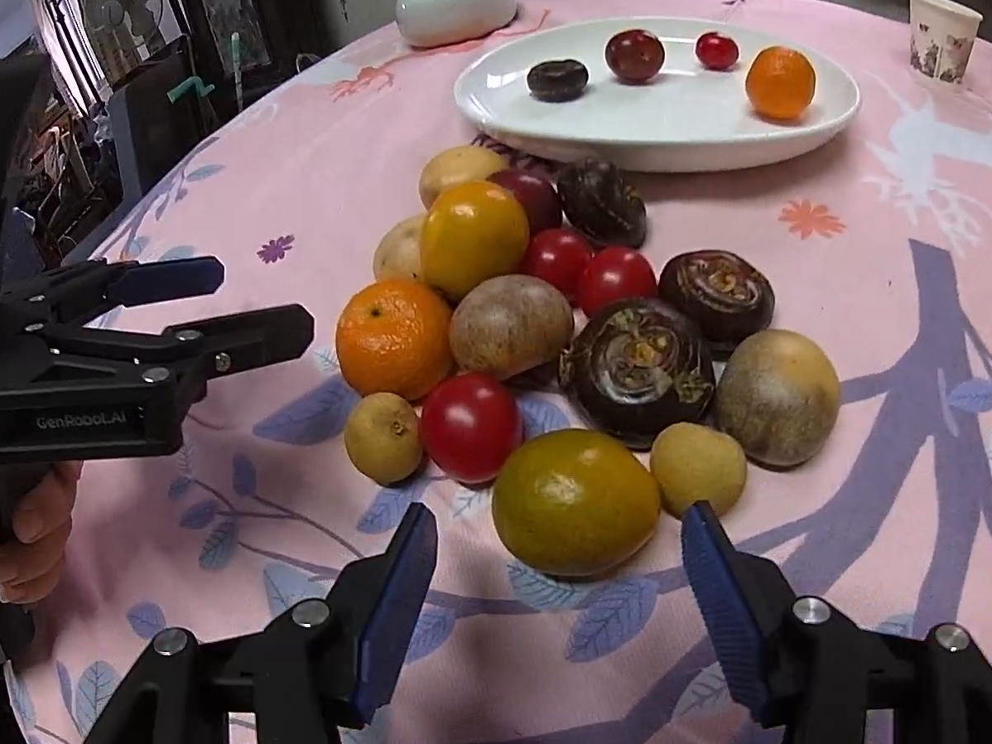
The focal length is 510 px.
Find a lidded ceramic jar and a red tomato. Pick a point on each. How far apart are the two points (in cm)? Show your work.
Lidded ceramic jar: pixel (454, 5), depth ≈ 41.9 cm
Red tomato: pixel (470, 427), depth ≈ 14.4 cm
Offset across the image ≈ 42.0 cm
Depth offset = 41.9 − 14.4 = 27.5 cm
Distance = √(offset across the image² + depth offset²) = √(42.0² + 27.5²) = 50.2 cm
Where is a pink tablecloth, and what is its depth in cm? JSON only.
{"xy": [984, 307], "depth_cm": 16.6}
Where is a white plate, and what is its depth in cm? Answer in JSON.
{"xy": [652, 125], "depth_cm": 26.9}
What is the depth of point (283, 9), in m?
0.999
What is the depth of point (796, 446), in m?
0.134
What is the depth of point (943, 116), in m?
0.263
